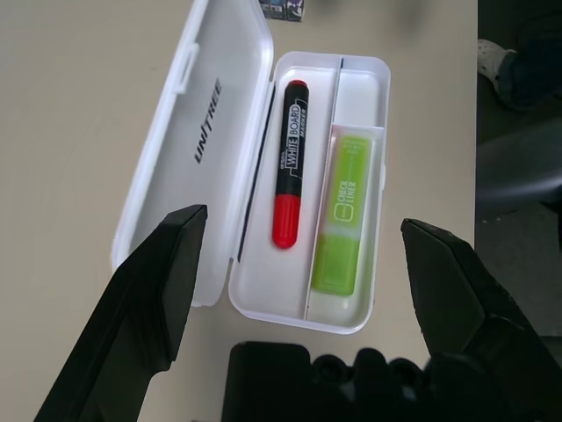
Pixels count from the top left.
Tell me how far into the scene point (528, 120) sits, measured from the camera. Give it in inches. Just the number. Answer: 41.5
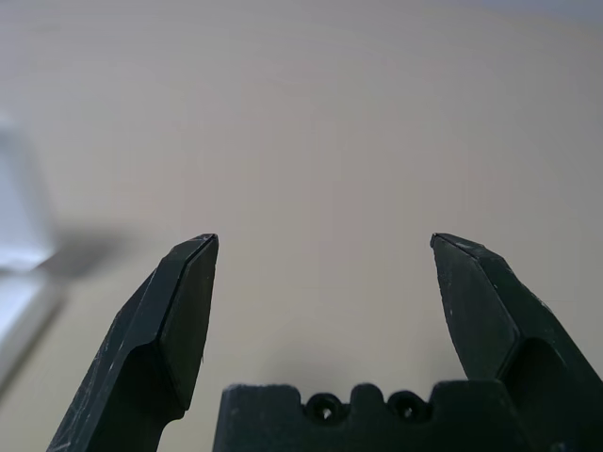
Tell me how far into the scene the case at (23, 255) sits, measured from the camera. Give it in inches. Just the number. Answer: 8.8
